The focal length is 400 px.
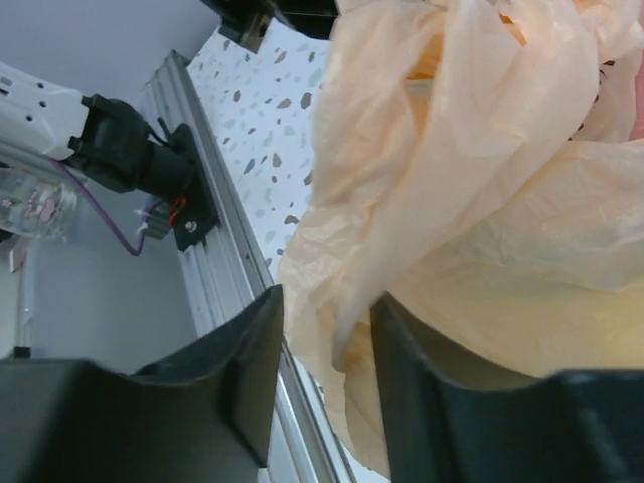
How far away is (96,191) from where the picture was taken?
718 millimetres

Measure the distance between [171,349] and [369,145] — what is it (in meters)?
0.411

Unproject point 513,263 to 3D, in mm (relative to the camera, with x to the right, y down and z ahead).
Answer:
(80, 7, 171)

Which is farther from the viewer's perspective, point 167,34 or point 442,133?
point 167,34

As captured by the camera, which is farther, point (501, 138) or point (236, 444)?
point (501, 138)

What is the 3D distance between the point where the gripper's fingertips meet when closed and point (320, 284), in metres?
0.005

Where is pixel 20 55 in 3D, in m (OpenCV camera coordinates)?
(-0.471, -0.292, 0.596)

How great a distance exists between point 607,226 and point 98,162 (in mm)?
445

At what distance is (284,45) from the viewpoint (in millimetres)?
486

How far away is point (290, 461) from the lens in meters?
0.322

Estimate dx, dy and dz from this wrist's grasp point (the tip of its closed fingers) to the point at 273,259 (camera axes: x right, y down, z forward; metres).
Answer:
(-0.056, -0.006, 0.249)

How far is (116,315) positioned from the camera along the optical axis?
1.824ft

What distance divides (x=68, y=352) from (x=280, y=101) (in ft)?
1.677

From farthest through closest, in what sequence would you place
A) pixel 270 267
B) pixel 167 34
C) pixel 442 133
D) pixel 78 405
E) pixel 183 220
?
pixel 167 34 → pixel 183 220 → pixel 270 267 → pixel 442 133 → pixel 78 405

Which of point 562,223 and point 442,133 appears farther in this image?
point 562,223

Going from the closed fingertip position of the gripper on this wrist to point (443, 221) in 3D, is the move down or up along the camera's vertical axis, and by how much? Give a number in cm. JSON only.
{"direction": "up", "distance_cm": 2.6}

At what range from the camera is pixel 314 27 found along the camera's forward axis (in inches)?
6.42

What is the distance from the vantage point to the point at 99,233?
66.3 centimetres

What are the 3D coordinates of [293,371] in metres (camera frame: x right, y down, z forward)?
(-0.032, 0.109, 0.347)

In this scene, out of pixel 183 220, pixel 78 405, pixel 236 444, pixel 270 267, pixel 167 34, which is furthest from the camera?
pixel 167 34

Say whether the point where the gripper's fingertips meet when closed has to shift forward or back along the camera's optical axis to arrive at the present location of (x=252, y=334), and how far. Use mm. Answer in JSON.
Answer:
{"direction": "back", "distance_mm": 53}

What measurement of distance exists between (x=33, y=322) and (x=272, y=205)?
2.034 feet

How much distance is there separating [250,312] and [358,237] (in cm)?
4.9

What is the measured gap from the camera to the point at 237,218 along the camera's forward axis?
45.0cm

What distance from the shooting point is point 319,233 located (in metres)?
0.150

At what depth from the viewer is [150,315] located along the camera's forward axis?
504mm

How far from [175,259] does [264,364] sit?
43.7 centimetres
